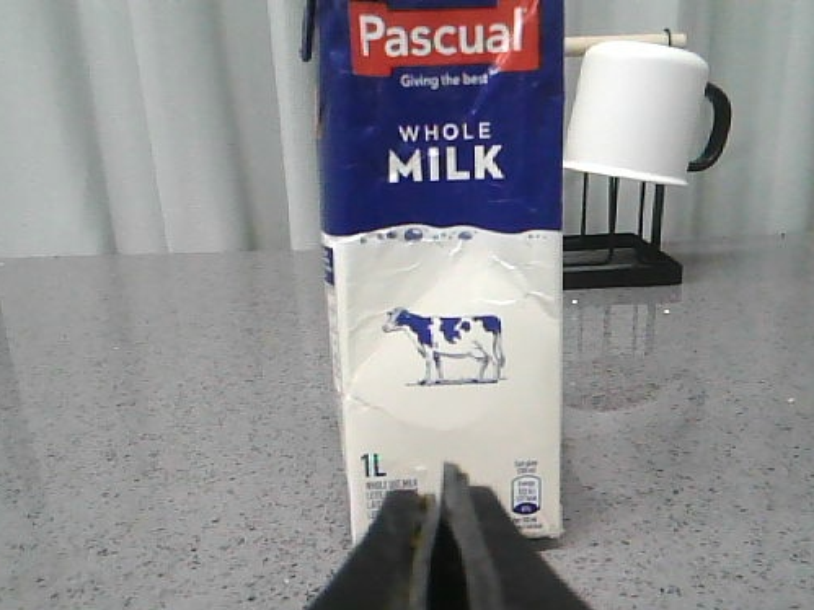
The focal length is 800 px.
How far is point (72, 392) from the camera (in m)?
0.447
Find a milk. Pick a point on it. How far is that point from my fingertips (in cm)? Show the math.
Where the fingertips would meet: pixel (433, 587), depth ≈ 11.6 cm
Milk: pixel (441, 98), depth ≈ 23.9 cm
Forward = object depth - fingertip depth = 23.9 - 11.6 = 12.3 cm
Right of the fingertips ≈ 0.2 cm
Down from the fingertips ≈ -11.0 cm
Distance = √(forward² + right² + down²) = √(12.3² + 0.2² + (-11.0)²) = 16.5 cm
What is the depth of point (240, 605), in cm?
26.5
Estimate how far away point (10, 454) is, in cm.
37.7
